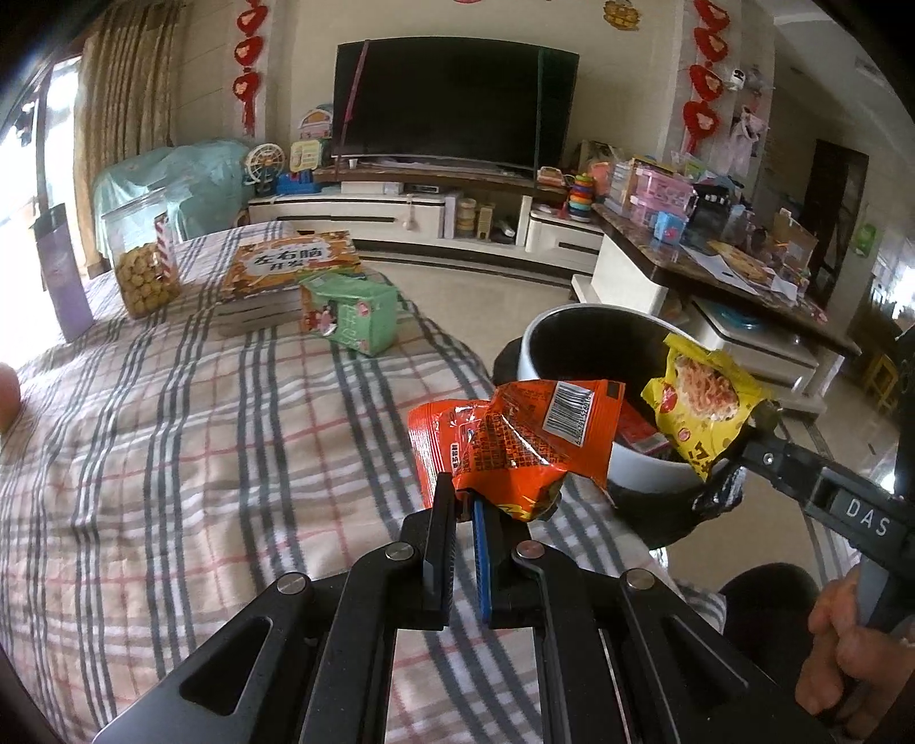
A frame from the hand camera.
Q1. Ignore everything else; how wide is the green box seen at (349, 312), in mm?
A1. Just about 54 millimetres.

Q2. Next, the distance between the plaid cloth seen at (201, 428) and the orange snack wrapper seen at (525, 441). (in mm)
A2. Straight line: 221 millimetres.

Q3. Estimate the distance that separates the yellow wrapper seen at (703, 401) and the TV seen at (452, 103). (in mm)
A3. That's roughly 1803 millimetres.

